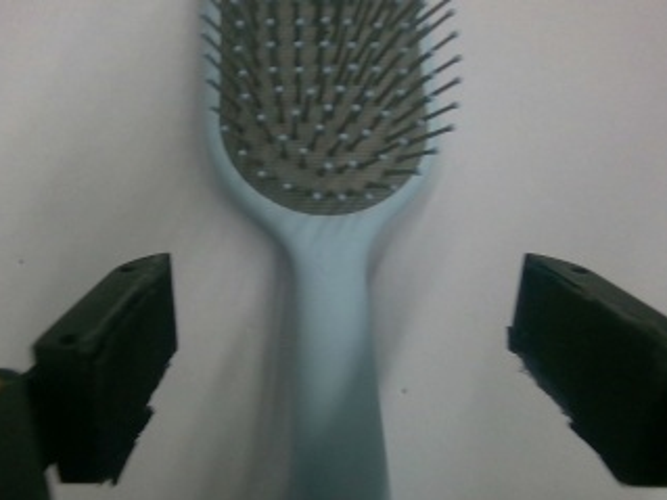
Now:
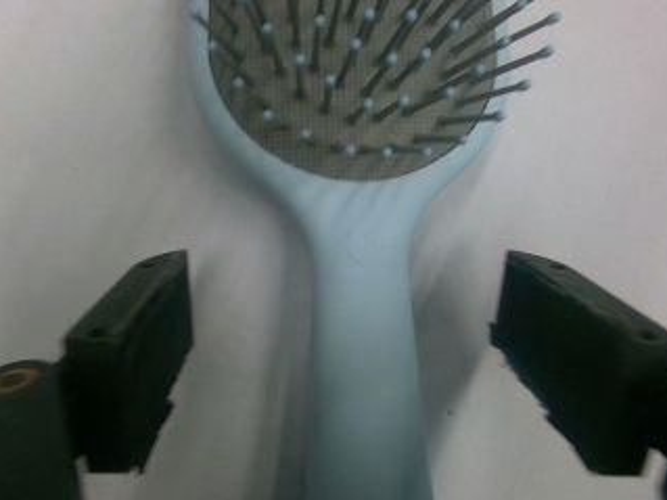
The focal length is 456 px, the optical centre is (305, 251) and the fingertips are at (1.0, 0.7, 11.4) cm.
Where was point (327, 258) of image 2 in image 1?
[304, 273]
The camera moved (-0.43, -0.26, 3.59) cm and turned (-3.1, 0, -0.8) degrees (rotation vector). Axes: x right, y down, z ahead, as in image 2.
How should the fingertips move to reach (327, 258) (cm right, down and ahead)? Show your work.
Match in image 1: (304, 273)
Lens distortion: small
With the camera's turn undone = (304, 273) rotated by (3.1, 0, 0.8) degrees = (304, 248)
Parallax in x = 304 - 327 = -23 px
Pixels from centre = 304 - 305 = -1 px
Depth = (focal length · move right - pixels from centre · move ahead) / parallax = (456 · (-0.43) - (-1) · 3.59) / (-23) = (-196.08 - (-3.59)) / (-23) = -192.49 / (-23) = 8.4 cm
Right of the camera = (x - centre x) · depth / focal length = (327 - 305) · 8.4 / 456 = 0.4 cm
Down from the camera = (y - centre y) · depth / focal length = (258 - 251) · 8.4 / 456 = 0.1 cm
Offset = (right, down, depth) - fingertips = (0.4, 0.1, 8.4) - (1.0, 0.7, 11.4) = (-0.6, -0.6, -3.0) cm
Between the fingers? maybe
